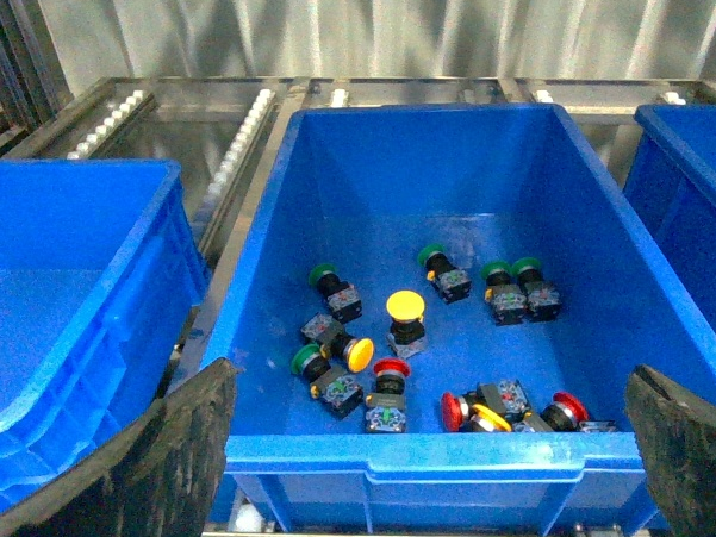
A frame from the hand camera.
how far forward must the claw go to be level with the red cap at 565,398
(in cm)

~25.6 cm

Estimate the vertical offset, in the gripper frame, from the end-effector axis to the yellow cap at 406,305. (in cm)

22.7 cm down

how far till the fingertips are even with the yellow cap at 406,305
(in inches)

~14.2 in

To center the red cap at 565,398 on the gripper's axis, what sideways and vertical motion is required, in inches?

6.7 in to the right, 10.4 in down

